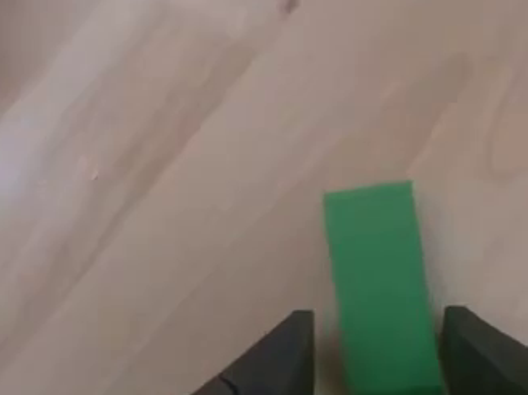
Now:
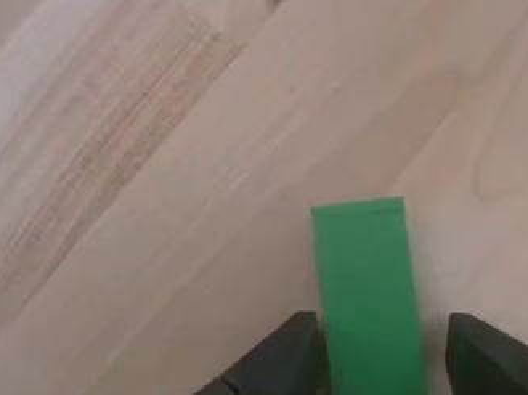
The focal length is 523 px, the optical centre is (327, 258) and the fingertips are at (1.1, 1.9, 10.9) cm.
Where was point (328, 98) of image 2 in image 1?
[335, 96]
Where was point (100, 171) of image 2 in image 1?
[129, 174]
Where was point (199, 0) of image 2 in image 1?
[219, 15]
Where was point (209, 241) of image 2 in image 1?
[229, 231]
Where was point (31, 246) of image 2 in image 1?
[75, 243]
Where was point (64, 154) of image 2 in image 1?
[100, 160]
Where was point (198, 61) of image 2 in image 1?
[218, 68]
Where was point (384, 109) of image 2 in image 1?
[388, 106]
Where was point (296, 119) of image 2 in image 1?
[306, 116]
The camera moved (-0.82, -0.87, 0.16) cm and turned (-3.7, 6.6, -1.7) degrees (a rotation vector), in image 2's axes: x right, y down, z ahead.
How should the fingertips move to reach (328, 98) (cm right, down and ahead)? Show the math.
Match in image 1: (335, 96)
Lens distortion: small
Without the rotation = (335, 96) rotated by (3.7, -6.6, 1.7) degrees = (280, 57)
Parallax in x = 280 − 328 = -48 px
Pixels from centre = 280 − 327 = -47 px
Depth = (focal length × move right − pixels from centre × move ahead) ÷ parallax = (523 × (-0.82) − (-47) × 0.16) ÷ (-48) = (-428.86 − (-7.52)) ÷ (-48) = -421.34 ÷ (-48) = 8.8 cm
Right of the camera = (x − centre x) × depth ÷ focal length = (328 − 327) × 8.8 ÷ 523 = 0.0 cm
Down from the camera = (y − centre y) × depth ÷ focal length = (98 − 258) × 8.8 ÷ 523 = -2.7 cm
From the fingertips = (right, down, depth) − fingertips = (0.0, -2.7, 8.8) − (1.1, 1.9, 10.9) = (-1.1, -4.6, -2.1) cm
Between the fingers? no
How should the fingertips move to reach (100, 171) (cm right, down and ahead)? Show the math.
Match in image 1: (129, 174)
Lens distortion: small
Without the rotation = (129, 174) rotated by (3.7, -6.6, 1.7) degrees = (57, 126)
Parallax in y = 126 − 171 = -45 px
Pixels from centre = 126 − 258 = -132 px
Depth = (focal length × move down − pixels from centre × move ahead) ÷ parallax = (523 × (-0.87) − (-132) × 0.16) ÷ (-45) = (-455.01 − (-21.12)) ÷ (-45) = -433.89 ÷ (-45) = 9.6 cm
Right of the camera = (x − centre x) × depth ÷ focal length = (100 − 327) × 9.6 ÷ 523 = -4.2 cm
Down from the camera = (y − centre y) × depth ÷ focal length = (171 − 258) × 9.6 ÷ 523 = -1.6 cm
From the fingertips = (right, down, depth) − fingertips = (-4.2, -1.6, 9.6) − (1.1, 1.9, 10.9) = (-5.3, -3.5, -1.3) cm
Between the fingers? no
